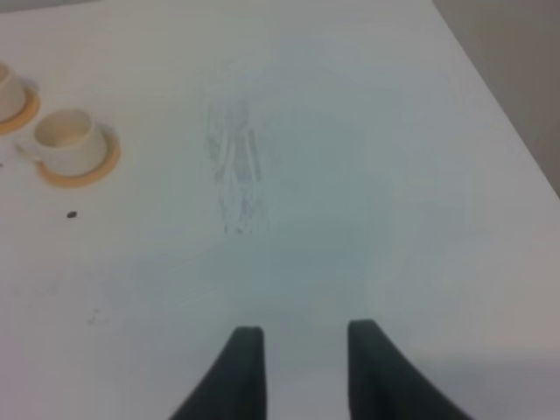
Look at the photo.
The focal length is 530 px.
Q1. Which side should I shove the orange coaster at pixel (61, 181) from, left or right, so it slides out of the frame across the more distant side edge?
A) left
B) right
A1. A)

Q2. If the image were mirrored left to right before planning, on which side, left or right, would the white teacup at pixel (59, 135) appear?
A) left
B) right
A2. B)

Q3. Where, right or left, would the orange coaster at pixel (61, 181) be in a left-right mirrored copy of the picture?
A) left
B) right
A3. B)

